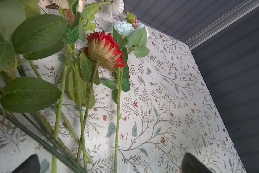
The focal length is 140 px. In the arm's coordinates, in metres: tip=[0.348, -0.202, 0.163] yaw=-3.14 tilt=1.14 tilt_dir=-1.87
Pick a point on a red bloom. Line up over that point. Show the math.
Red bloom: at (104, 52)
Where the gripper would land: (55, 172)
Gap right in the image ≈ 0.048 m
Gap up in the image ≈ 0.186 m
Image right, in the arm's axes = (cos(yaw), sin(yaw)) = (cos(-3.14), sin(-3.14)) = (-1.000, -0.002)
Image up, in the arm's axes = (-sin(yaw), cos(yaw)) = (0.002, -1.000)
Move = gap right · image right + gap up · image up = 0.048 · (-1.000, -0.002) + 0.186 · (0.002, -1.000) = (-0.048, -0.186) m
New position = tip + move = (0.348, -0.202) + (-0.048, -0.186) = (0.300, -0.388) m
Distance to move = √((-0.048)² + (-0.186)²) = 0.192 m
Lined up already (within 0.02 m)? 0.192 ≥ 0.02, so no
